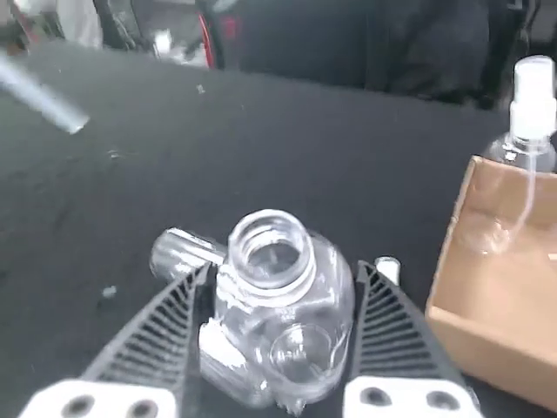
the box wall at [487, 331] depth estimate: 21.1cm
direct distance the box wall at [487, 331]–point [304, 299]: 15.0cm
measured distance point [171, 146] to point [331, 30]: 41.3cm
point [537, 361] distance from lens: 20.6cm
